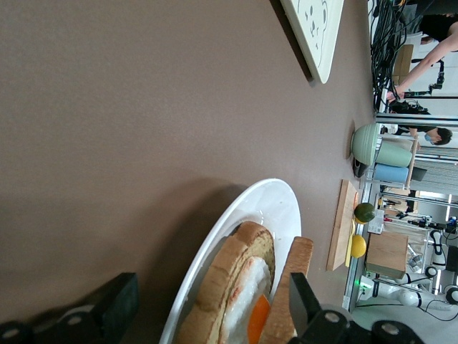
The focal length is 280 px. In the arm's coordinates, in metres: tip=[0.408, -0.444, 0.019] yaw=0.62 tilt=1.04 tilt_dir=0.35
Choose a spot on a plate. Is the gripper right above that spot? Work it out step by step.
Plate: at (268, 203)
Where the gripper would land: (178, 265)
Error right in the picture ≈ 0.090 m
Error up in the picture ≈ 0.013 m
Picture right, in the arm's axes = (cos(yaw), sin(yaw)) = (cos(0.62), sin(0.62)) = (0.814, 0.581)
Picture up, in the arm's axes = (-sin(yaw), cos(yaw)) = (-0.581, 0.814)
Move = error right · picture right + error up · picture up = 0.090 · (0.814, 0.581) + 0.013 · (-0.581, 0.814) = (0.066, 0.063) m
Goal = tip + move = (0.408, -0.444) + (0.066, 0.063) = (0.474, -0.381) m
Length of the move = √(0.066² + 0.063²) = 0.091 m
Lined up (within 0.02 m)? 0.091 ≥ 0.02, so no
